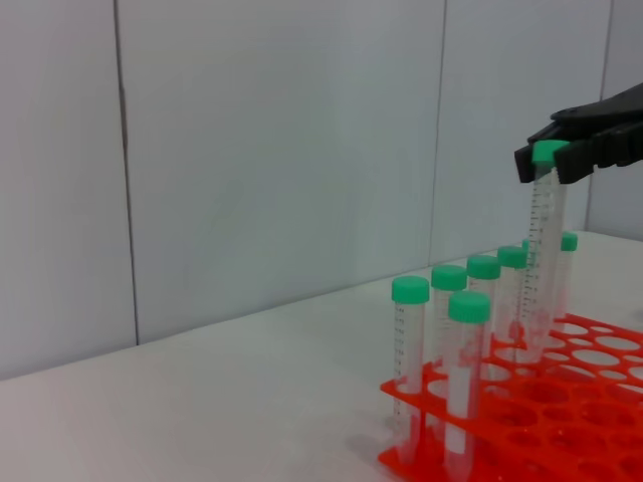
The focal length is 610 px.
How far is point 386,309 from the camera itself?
630mm

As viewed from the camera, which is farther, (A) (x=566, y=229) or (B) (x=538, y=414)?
(A) (x=566, y=229)

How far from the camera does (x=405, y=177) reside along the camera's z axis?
0.717 meters

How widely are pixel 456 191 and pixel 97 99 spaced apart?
0.463m

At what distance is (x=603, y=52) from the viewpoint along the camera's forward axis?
3.026 feet

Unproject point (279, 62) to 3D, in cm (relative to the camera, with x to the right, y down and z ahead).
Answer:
(-3.3, -17.0, 57.5)

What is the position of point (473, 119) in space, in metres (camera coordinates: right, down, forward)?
(0.199, -0.155, 0.770)

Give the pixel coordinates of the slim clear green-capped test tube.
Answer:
[543, 252]

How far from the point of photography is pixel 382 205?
703mm

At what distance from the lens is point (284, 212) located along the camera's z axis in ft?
2.027

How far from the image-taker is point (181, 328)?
57.3 cm

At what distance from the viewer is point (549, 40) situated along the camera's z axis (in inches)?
32.72

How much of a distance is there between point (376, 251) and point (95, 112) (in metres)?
0.354

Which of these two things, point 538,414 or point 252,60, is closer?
point 538,414

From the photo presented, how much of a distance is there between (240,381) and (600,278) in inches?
19.23

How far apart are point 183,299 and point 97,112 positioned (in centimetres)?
18.2

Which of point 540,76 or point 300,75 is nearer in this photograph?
point 300,75

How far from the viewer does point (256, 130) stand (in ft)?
1.887
